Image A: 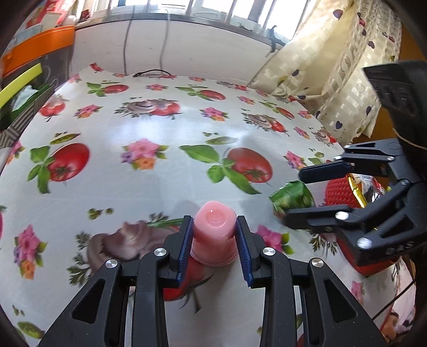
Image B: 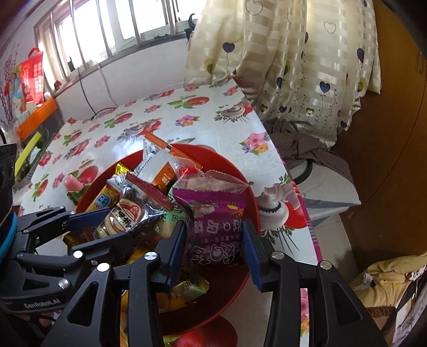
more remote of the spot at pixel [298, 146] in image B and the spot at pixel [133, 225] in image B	spot at pixel [298, 146] in image B
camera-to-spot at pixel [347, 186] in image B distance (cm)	46.1
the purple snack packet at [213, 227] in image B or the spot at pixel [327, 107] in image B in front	purple snack packet at [213, 227] in image B
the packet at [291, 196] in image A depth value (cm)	13.5
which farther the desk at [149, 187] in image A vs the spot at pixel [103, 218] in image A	desk at [149, 187] in image A
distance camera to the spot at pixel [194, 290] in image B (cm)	9.8
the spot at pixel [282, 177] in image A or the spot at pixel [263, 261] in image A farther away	spot at pixel [282, 177] in image A
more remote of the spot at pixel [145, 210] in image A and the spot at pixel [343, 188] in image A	spot at pixel [343, 188] in image A
